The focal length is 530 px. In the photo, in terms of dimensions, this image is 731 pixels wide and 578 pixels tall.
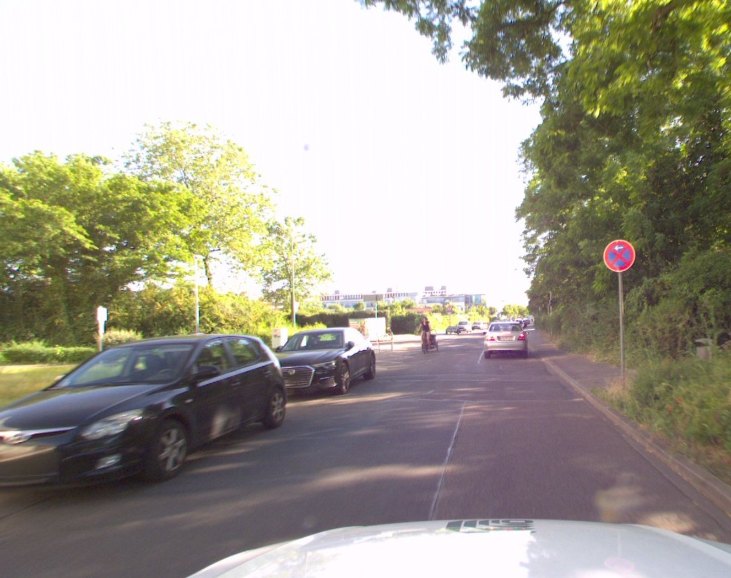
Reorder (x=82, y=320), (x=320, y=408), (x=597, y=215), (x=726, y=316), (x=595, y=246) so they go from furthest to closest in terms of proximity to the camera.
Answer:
(x=82, y=320) → (x=595, y=246) → (x=597, y=215) → (x=726, y=316) → (x=320, y=408)

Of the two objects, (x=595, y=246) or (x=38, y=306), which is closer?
(x=595, y=246)

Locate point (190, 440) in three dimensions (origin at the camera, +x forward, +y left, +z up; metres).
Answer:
(6.42, 1.85, -1.67)

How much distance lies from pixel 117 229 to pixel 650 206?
26.1 metres

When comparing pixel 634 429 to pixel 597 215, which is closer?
pixel 634 429

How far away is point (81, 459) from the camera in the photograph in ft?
17.9

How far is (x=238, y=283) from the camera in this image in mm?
39962

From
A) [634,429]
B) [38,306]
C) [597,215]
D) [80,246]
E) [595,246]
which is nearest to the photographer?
[634,429]

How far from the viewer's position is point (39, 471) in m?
5.44

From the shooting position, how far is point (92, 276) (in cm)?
3224

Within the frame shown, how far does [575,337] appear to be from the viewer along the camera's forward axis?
2112cm

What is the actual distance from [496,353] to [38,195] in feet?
81.6

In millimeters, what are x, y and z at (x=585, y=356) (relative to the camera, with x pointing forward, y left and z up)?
(17927, -7936, -2370)

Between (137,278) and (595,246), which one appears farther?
(137,278)

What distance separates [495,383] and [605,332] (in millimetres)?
6018

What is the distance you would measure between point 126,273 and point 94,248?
357cm

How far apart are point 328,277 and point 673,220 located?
120 feet

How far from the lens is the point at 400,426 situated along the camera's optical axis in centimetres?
768

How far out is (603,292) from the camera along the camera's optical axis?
17.0m

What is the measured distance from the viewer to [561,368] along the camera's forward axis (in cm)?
1465

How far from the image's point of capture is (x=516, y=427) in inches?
279

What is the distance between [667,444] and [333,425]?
472cm

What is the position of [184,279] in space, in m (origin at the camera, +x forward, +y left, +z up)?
(35.01, 10.20, 0.44)
